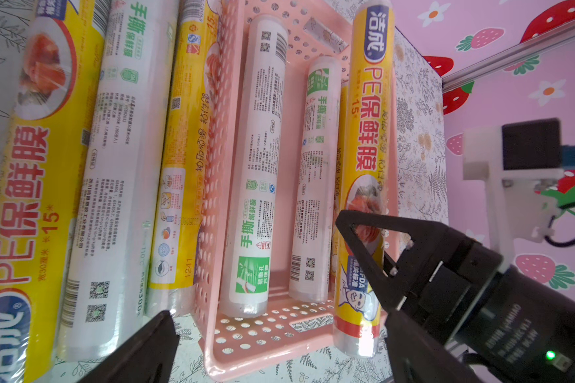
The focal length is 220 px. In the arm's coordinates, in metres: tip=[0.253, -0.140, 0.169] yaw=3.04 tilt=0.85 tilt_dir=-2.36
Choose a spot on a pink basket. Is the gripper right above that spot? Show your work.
Pink basket: at (242, 345)
Spot straight below the gripper: (220, 281)
Offset right in the picture ≈ 0.026 m
Offset up in the picture ≈ -0.053 m
Picture right, in the arm's axes = (cos(yaw), sin(yaw)) = (cos(3.04), sin(3.04)) = (-0.995, 0.101)
Picture up, in the arm's axes = (-sin(yaw), cos(yaw)) = (-0.101, -0.995)
Move = offset right * picture right + offset up * picture up = 0.026 * (-0.995, 0.101) + (-0.053) * (-0.101, -0.995) = (-0.021, 0.055) m
Target = tip + move = (0.253, -0.140) + (-0.021, 0.055) = (0.232, -0.085) m
Distance to move = sqrt((-0.021)^2 + 0.055^2) = 0.059 m
Lined up (within 0.02 m)? 0.059 >= 0.02, so no
